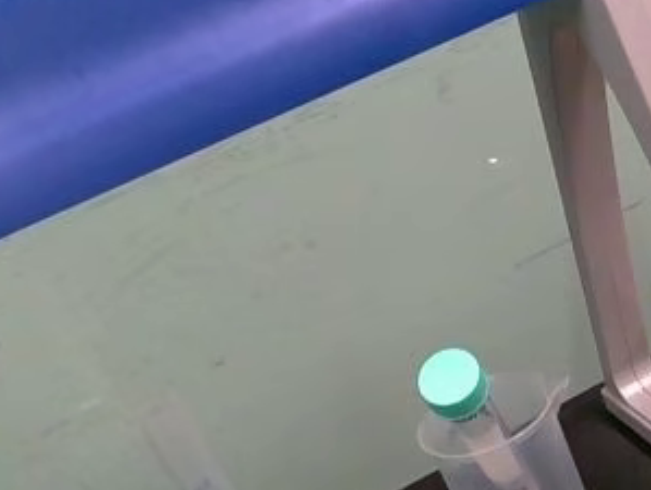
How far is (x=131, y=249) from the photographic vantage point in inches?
26.62

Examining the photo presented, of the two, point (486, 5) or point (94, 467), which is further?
point (94, 467)

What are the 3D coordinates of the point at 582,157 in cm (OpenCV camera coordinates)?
(10.1, -3.5, 33.2)

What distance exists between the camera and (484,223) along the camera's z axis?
0.71 m

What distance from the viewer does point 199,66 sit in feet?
0.81

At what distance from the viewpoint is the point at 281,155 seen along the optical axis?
66.9cm

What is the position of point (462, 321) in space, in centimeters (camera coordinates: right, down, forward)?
(11.6, 6.4, 72.3)

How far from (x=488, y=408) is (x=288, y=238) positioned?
1.269 ft

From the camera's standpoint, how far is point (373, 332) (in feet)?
2.36

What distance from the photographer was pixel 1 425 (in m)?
0.70

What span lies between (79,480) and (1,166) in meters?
0.53

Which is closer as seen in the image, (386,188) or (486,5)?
(486,5)

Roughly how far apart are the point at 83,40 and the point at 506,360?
560mm

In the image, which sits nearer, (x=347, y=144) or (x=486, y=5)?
(x=486, y=5)

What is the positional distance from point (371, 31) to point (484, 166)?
0.46 meters

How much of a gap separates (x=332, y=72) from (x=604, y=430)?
0.24 m

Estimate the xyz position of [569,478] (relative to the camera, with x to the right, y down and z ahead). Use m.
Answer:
(0.095, 0.091, 0.323)

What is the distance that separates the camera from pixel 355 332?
2.352 feet

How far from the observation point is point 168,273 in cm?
68.5

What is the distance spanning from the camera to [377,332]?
2.361ft

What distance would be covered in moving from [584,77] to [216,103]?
14.1 cm
